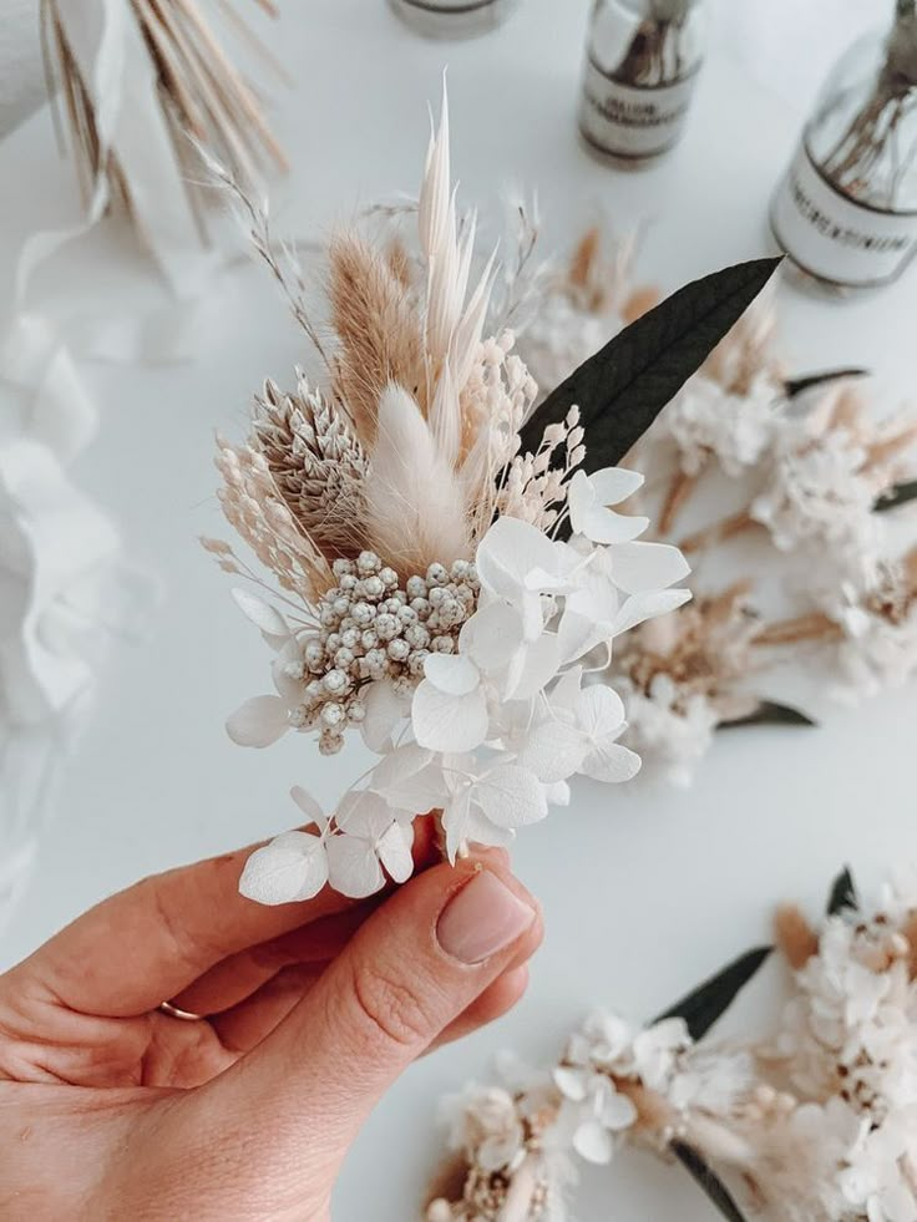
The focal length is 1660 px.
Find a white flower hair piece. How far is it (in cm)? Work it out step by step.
Location: (441, 553)
Opposite edges: (404, 877), (447, 117)
Apparent span = sqrt((447 - 404)^2 + (877 - 117)^2) = 761 px
True span ≈ 12.3 cm
Distance = focal length * true span / apparent span = 1660 * 12.3 / 761 = 26.8 cm
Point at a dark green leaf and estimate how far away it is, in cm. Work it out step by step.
Location: (649, 364)
Opposite edges: (522, 451), (776, 259)
Apparent span = sqrt((776 - 522)^2 + (451 - 259)^2) = 318 px
True span ≈ 5.5 cm
Distance = focal length * true span / apparent span = 1660 * 5.5 / 318 = 28.7 cm
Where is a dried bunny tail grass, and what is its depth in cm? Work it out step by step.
Location: (371, 330)
Opposite edges: (359, 238), (371, 442)
Apparent span = sqrt((371 - 359)^2 + (442 - 238)^2) = 204 px
True span ≈ 3.4 cm
Distance = focal length * true span / apparent span = 1660 * 3.4 / 204 = 27.7 cm
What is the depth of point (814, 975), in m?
0.396
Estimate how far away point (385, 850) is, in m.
0.277
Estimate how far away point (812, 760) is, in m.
0.425
